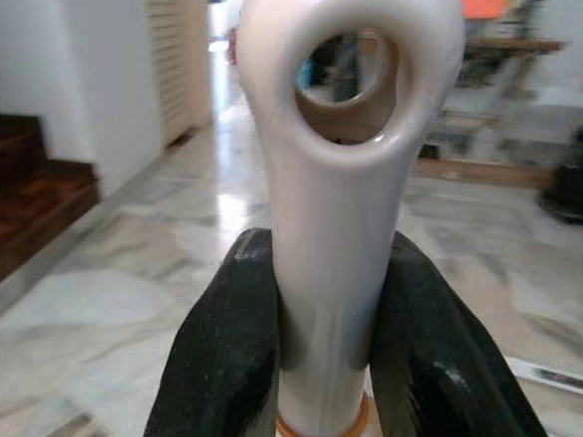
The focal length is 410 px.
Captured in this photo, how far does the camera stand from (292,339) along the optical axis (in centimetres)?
7.4

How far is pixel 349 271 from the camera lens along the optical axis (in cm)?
6.5

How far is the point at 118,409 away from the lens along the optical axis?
0.913m

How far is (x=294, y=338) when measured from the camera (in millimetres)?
74

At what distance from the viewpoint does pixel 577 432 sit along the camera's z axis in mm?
901

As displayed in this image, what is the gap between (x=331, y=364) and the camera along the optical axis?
0.258ft

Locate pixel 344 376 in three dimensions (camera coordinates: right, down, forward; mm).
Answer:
(11, 32, 83)

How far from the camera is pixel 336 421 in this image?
0.092 meters

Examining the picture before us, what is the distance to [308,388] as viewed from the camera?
8.2cm

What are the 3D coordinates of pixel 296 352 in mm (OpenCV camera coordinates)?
(1, 25, 75)

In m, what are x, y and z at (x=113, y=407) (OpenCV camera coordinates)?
(-0.402, 0.428, 0.917)

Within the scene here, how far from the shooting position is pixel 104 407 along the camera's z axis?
91.6 centimetres
